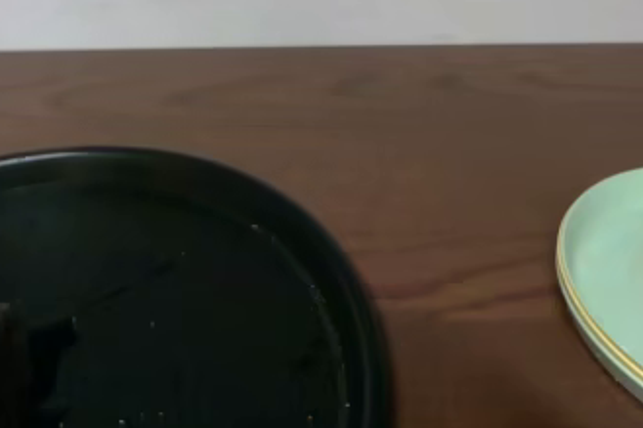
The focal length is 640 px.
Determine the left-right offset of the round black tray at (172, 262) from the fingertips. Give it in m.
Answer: left by 0.093
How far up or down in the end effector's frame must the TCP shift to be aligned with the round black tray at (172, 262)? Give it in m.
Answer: down by 0.147
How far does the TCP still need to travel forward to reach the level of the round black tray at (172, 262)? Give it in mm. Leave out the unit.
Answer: 227
